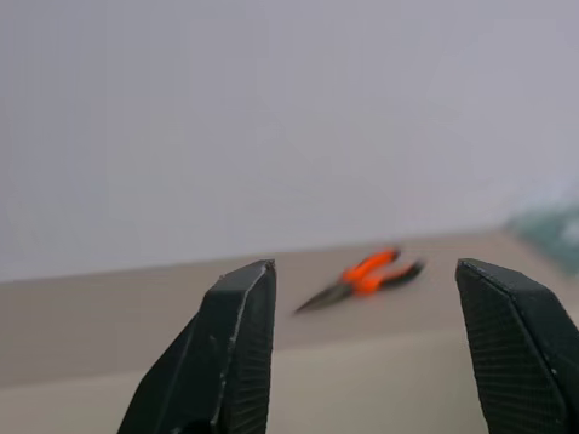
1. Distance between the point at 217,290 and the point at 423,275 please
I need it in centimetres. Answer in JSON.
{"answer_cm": 48.1}
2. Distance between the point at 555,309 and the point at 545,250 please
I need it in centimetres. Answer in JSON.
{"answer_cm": 54.4}
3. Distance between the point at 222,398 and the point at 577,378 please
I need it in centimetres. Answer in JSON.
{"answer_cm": 4.6}
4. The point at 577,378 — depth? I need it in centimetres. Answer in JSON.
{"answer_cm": 5.9}
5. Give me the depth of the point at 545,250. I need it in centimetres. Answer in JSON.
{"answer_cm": 54.5}
